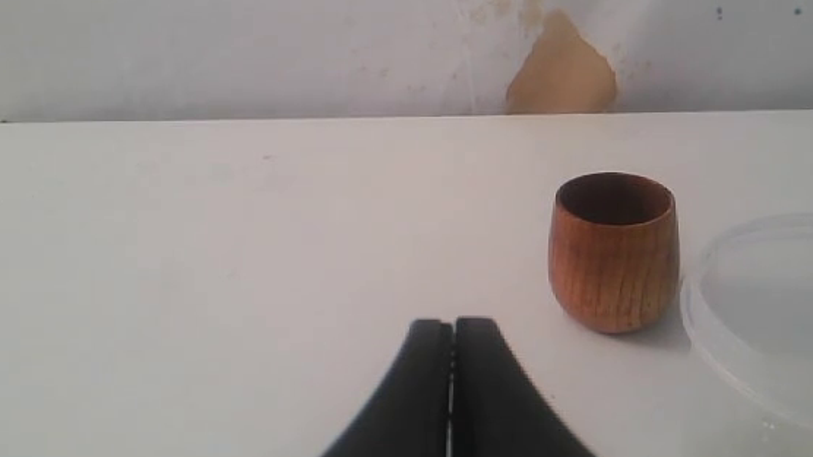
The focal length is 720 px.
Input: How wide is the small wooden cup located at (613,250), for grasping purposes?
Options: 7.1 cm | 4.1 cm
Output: 7.1 cm
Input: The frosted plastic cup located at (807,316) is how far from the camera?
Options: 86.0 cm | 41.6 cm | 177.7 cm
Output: 41.6 cm
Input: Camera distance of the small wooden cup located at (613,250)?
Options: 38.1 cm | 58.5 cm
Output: 38.1 cm
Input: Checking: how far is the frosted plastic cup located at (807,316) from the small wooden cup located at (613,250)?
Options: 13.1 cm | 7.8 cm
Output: 13.1 cm
